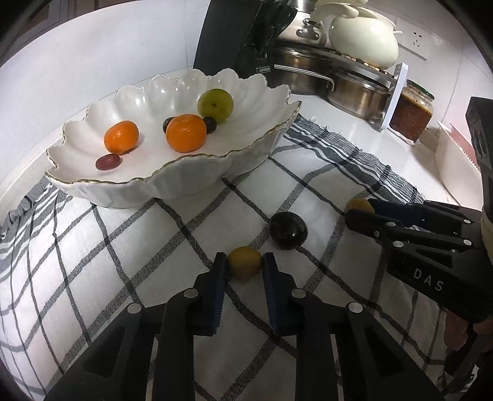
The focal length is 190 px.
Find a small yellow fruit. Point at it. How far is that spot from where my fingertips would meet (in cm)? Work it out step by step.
Where the fingertips would meet: at (244, 259), depth ≈ 13.1 cm
Small yellow fruit: at (245, 263), depth ≈ 11.2 cm
Ahead = object depth − fingertip depth = 11.2 − 13.1 = -1.9 cm
Right of the fingertips ≈ 0.1 cm
Down from the fingertips ≈ -0.3 cm
Total distance = √(ahead² + right² + down²) = √((-1.9)² + 0.1² + (-0.3)²) = 1.9 cm
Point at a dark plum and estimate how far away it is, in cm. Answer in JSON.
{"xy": [288, 230], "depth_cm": 12.7}
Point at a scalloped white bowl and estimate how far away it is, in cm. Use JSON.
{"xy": [191, 182], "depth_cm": 11.4}
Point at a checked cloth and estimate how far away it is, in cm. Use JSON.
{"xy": [123, 253], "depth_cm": 12.8}
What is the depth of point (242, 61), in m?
0.232
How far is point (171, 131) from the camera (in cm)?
17.2
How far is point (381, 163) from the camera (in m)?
0.211
